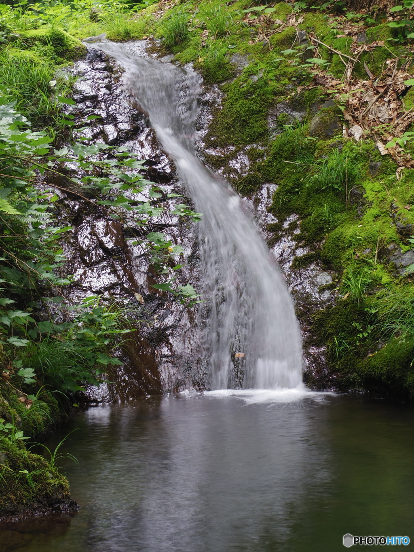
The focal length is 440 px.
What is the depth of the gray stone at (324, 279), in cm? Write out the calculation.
Opposite edges: (315, 279), (331, 279)
True span ≈ 18.8 cm
Apparent span = 331 - 315 = 16 px
Distance from the camera = focal length × true span / apparent span = 440 × 18.8 / 16 = 517.0 cm
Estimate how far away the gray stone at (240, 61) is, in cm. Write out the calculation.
Opposite edges: (230, 61), (249, 61)
True span ≈ 31.0 cm
Apparent span = 249 - 230 = 19 px
Distance from the camera = focal length × true span / apparent span = 440 × 31.0 / 19 = 717.9 cm
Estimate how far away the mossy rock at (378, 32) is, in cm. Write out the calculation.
Opposite edges: (365, 35), (391, 30)
True span ≈ 36.9 cm
Apparent span = √((391 - 365)² + (35 - 30)²) = 26 px
Distance from the camera = focal length × true span / apparent span = 440 × 36.9 / 26 = 624.5 cm
